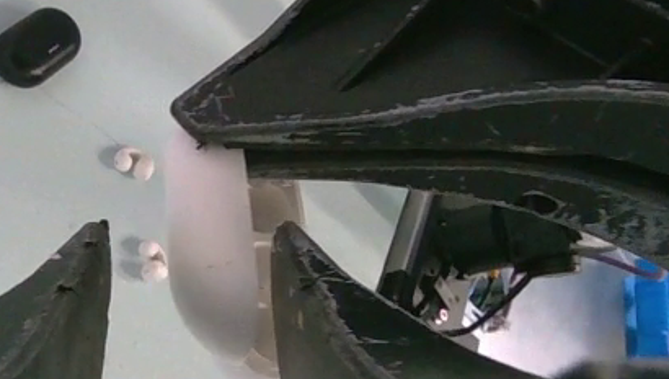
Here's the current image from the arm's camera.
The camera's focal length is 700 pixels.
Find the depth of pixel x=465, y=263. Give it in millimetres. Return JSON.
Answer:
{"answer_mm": 684}
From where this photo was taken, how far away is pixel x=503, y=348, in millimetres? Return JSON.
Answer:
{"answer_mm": 750}
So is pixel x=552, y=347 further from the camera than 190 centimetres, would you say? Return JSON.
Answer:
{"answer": false}
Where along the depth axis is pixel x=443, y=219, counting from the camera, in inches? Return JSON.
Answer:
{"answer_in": 27.5}
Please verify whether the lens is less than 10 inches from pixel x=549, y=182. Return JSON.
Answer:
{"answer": true}
